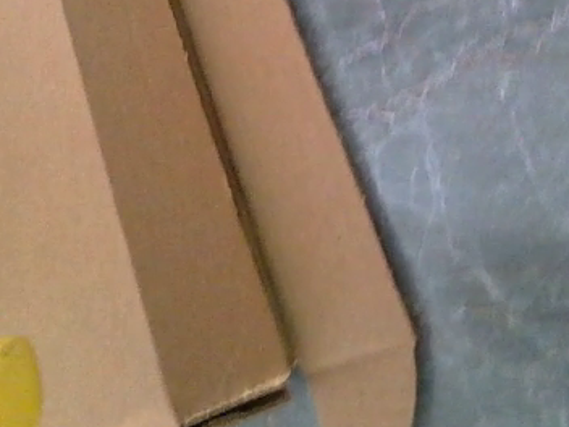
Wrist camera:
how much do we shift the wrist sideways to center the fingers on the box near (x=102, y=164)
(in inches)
left: 2.2
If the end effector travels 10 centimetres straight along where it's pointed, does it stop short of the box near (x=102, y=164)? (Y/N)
N
